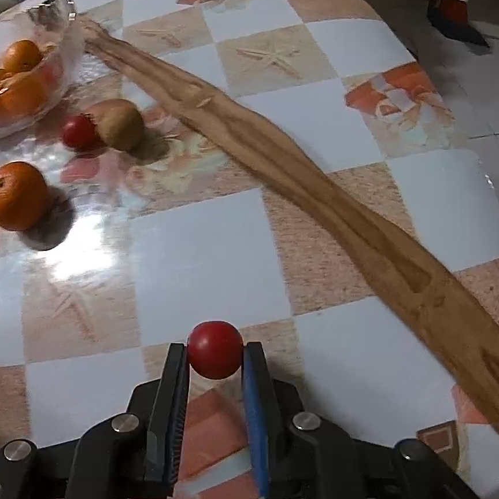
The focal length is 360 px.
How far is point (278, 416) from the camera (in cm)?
8.0
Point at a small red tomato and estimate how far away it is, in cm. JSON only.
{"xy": [215, 349], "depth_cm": 11.3}
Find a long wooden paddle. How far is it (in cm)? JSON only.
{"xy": [337, 206], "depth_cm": 14.4}
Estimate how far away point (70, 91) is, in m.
0.220
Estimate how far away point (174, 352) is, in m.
0.112
